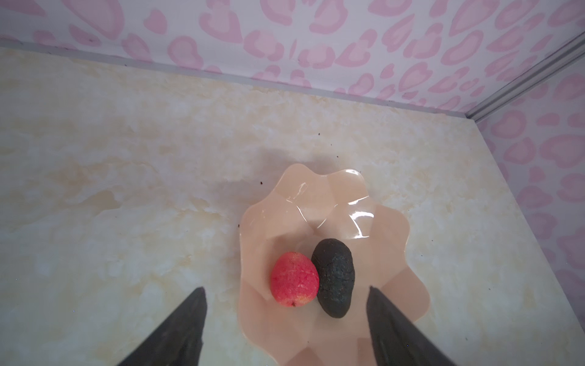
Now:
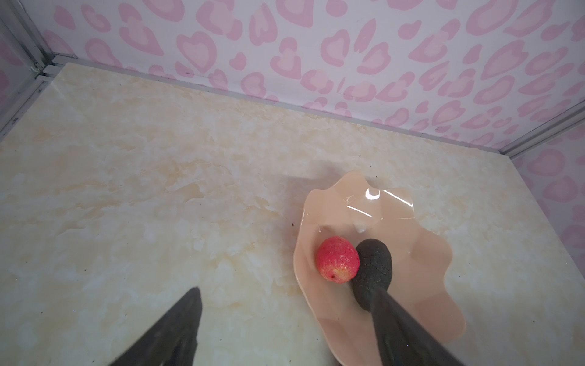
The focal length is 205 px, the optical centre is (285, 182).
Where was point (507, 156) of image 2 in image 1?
[473, 119]
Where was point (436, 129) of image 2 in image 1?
[403, 96]
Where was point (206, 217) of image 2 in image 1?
[124, 232]
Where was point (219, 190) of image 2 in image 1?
[142, 195]
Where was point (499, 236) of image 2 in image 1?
[461, 207]
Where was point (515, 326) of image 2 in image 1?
[473, 296]
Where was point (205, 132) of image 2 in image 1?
[120, 120]
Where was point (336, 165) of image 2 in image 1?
[291, 148]
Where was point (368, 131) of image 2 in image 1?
[329, 104]
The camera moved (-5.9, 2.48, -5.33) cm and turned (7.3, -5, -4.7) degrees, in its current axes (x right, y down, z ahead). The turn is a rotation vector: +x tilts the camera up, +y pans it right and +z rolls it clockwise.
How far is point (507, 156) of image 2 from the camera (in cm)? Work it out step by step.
Same point in image 1: (473, 119)
Lens distortion: small
Without the rotation = (473, 119) rotated by (-7.3, 5, 4.7) degrees = (507, 159)
Shift in y = 159 - 156 = 3 px, too small to triangulate
Estimated depth: about 60.6 cm
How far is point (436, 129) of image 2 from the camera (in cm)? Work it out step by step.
Same point in image 1: (403, 96)
Lens distortion: small
Without the rotation = (403, 96) rotated by (-7.3, 5, 4.7) degrees = (428, 132)
Shift in x = 428 - 436 = -8 px, too small to triangulate
Estimated depth: about 57.2 cm
